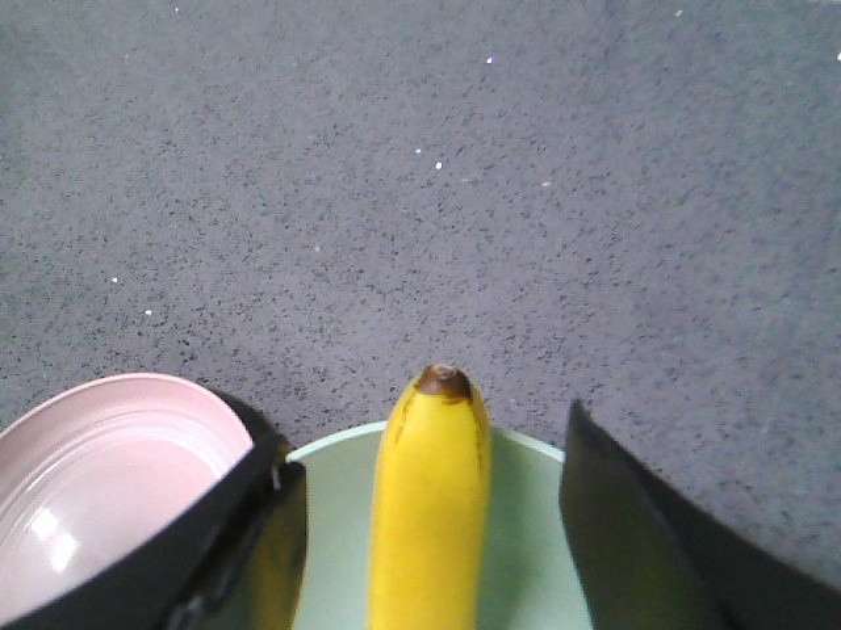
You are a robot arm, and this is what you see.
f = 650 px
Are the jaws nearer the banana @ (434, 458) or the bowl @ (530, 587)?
The banana is nearer.
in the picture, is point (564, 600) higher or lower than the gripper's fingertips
Point (564, 600) is lower in the picture.
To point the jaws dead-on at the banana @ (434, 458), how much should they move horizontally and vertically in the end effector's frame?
It's 0.2 cm right and 4.0 cm down in the gripper's frame.
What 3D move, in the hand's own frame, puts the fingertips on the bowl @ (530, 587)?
In the tool frame, the offset from the fingertips to the bowl @ (530, 587) is 4.2 cm right, 12.9 cm down and 10.7 cm forward.
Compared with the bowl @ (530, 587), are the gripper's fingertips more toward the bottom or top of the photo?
The gripper's fingertips are nearer the top of the photo than the bowl @ (530, 587).
